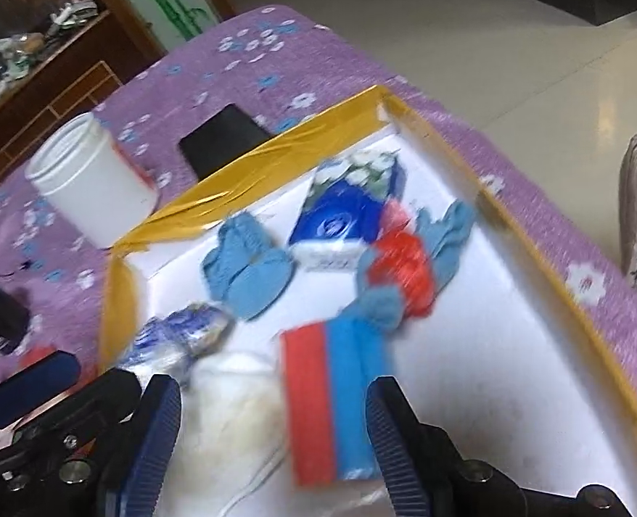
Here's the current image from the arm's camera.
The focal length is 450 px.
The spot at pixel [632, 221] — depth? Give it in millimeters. 419 millimeters
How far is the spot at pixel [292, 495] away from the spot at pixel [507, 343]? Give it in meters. 0.120 meters
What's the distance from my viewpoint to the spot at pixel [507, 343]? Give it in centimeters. 18.8 centimeters
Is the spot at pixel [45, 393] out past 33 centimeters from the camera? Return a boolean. false
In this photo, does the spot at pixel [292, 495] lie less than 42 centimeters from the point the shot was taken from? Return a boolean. true
